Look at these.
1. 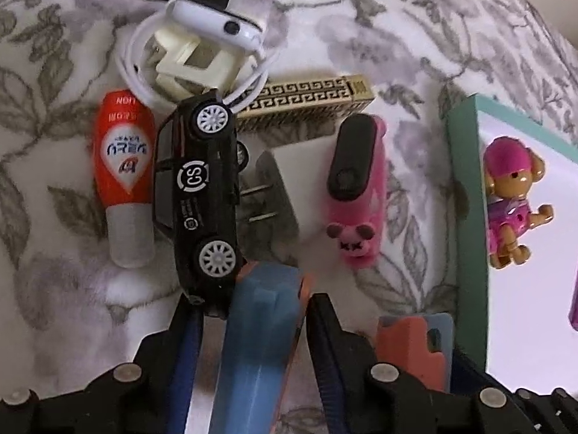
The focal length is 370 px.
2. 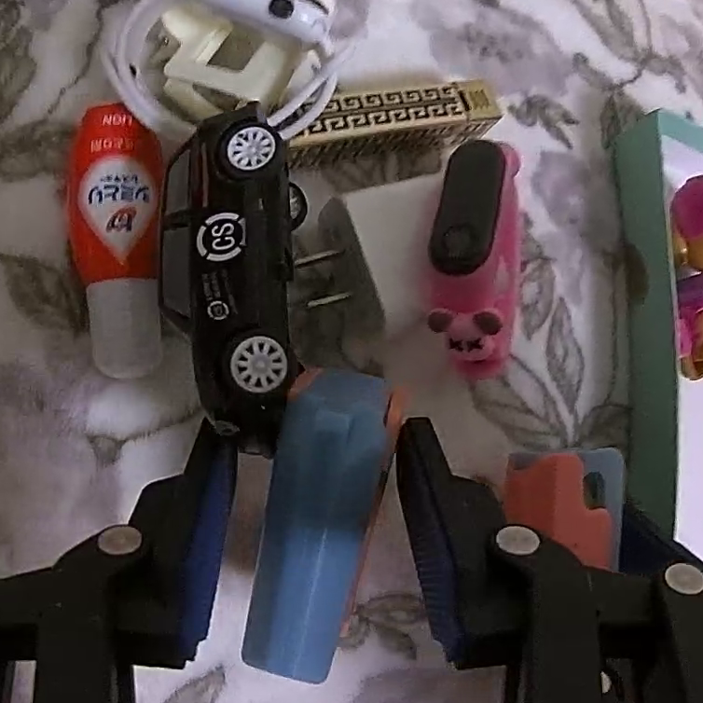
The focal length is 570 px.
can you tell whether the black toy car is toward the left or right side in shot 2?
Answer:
left
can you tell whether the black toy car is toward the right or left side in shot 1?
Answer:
left
